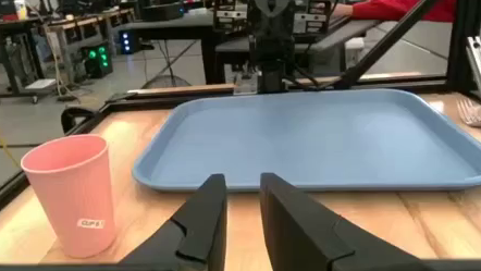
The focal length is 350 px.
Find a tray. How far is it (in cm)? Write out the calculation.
Pixel: (342, 140)
Opposite edges: (151, 141), (474, 139)
Span in the image = √((474 - 151)² + (141 - 139)²) = 323 px
True span ≈ 45.3 cm
Distance from the camera = focal length × true span / span in the image = 350 × 45.3 / 323 = 49.1 cm
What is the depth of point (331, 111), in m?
0.655
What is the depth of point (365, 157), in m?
0.484
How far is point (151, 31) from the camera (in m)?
1.329
